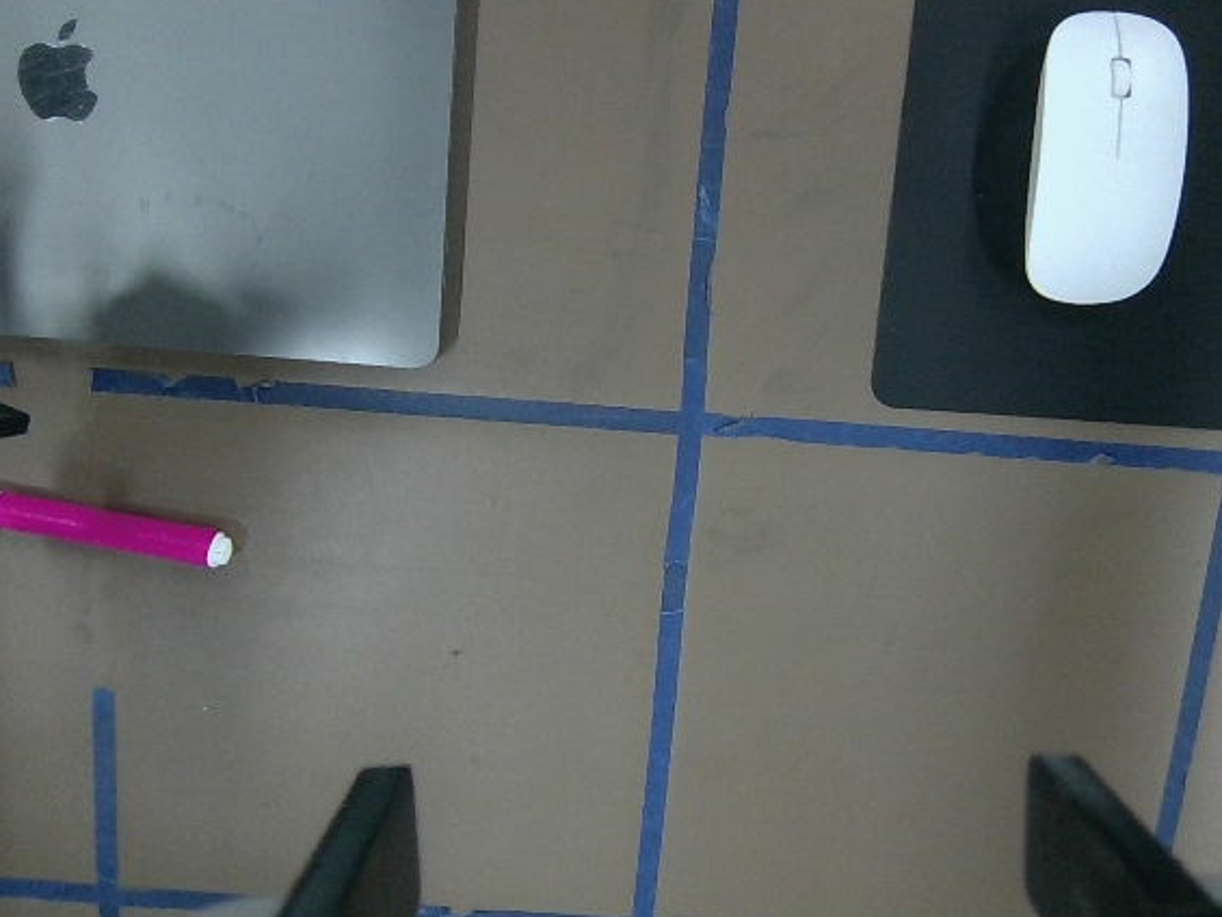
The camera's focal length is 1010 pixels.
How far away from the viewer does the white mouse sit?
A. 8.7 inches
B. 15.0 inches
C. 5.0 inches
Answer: B. 15.0 inches
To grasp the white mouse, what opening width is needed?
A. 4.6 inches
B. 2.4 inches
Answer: B. 2.4 inches
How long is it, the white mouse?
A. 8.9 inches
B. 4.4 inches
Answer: B. 4.4 inches
